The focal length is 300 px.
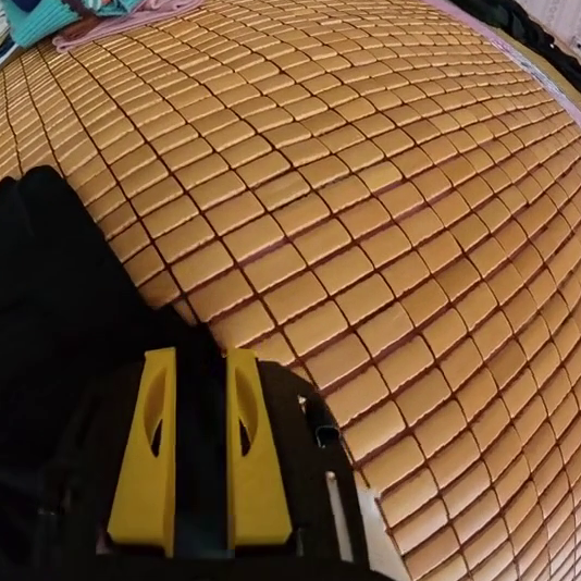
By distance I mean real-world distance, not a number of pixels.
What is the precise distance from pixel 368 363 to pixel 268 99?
284 millimetres

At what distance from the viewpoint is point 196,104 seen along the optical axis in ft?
0.97

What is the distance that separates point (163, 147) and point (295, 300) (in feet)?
0.65

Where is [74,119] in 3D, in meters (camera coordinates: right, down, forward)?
(-0.245, -0.231, 0.287)

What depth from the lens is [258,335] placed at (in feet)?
0.70

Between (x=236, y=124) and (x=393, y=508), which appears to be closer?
(x=393, y=508)

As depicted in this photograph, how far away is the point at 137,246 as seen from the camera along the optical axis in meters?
0.23

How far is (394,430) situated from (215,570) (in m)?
0.20

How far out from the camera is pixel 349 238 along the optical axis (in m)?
0.25

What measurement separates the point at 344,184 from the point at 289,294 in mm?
118

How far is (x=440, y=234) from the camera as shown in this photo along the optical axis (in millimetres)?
270

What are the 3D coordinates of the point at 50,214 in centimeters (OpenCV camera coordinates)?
(-20.9, -8.0, 21.5)

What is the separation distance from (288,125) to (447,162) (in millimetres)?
169

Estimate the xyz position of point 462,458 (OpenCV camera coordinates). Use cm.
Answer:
(14.5, 11.9, 20.2)

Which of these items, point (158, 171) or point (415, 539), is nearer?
point (415, 539)

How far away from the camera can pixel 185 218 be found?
0.786ft

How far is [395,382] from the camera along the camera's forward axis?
21.6cm

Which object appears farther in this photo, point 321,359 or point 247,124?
point 247,124

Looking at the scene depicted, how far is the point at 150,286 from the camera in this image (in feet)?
0.71

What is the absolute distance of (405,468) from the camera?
194mm

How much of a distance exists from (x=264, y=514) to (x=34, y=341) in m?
0.24
